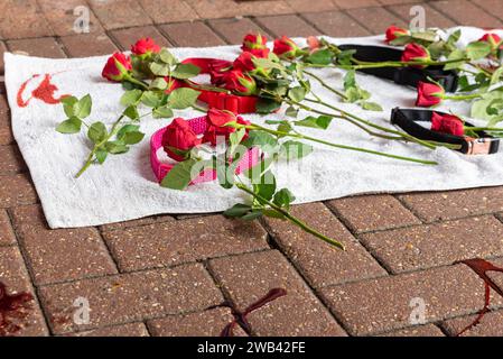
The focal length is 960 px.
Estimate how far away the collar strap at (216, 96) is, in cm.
234.8
